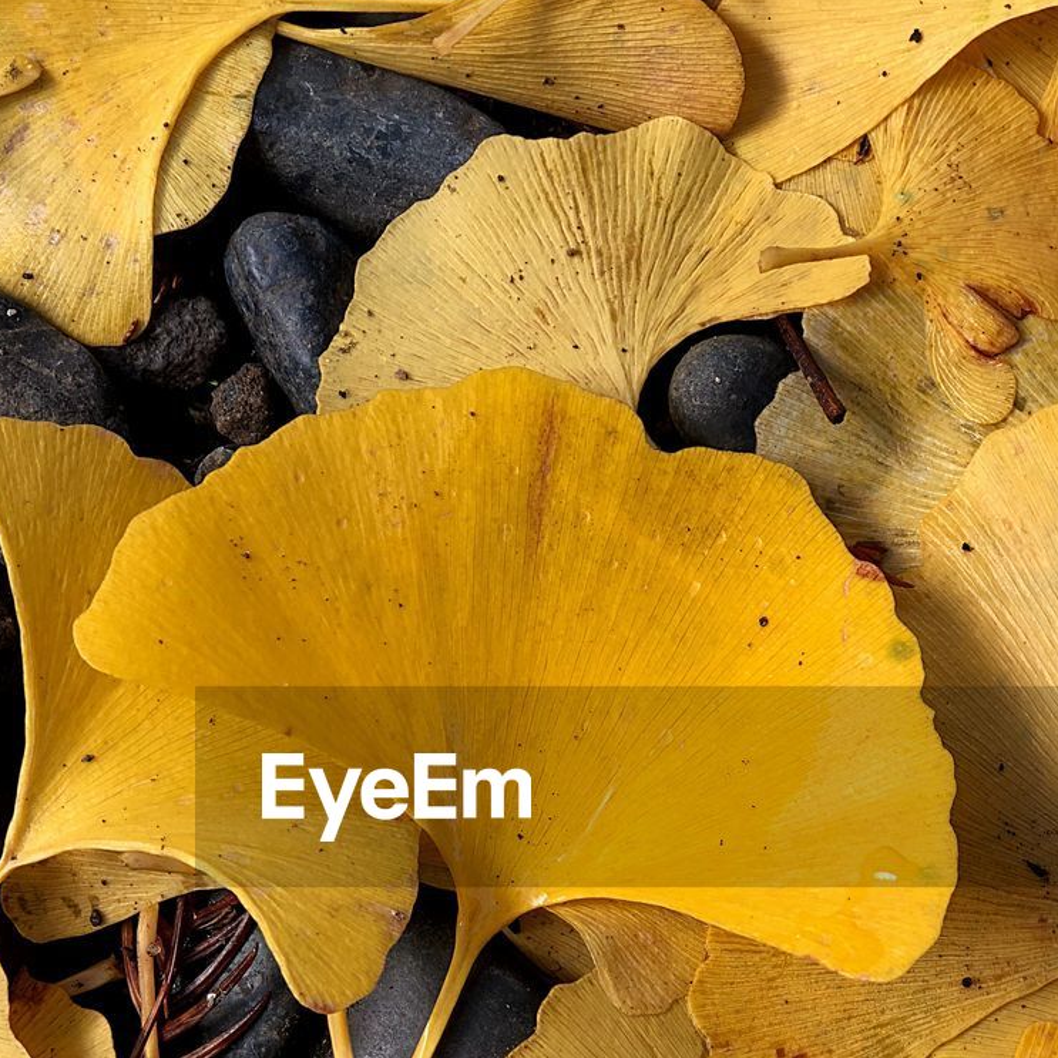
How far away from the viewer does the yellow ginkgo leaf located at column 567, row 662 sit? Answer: 0.191 m
